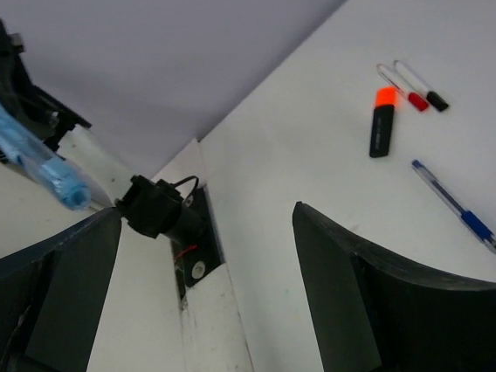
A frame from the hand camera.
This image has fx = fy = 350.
Does the blue pen near (481, 232) lie on the left-hand or right-hand side of the gripper? Use a full sentence.
=> To bring the tool in line with the blue pen near (481, 232), nudge it right.
How far forward, along the gripper's axis, is the blue pen near (481, 232) from the tips of the jaws? Use a full sentence.
=> Only counting the approach direction, the blue pen near (481, 232) is forward of the fingertip plane by 2.6 inches.
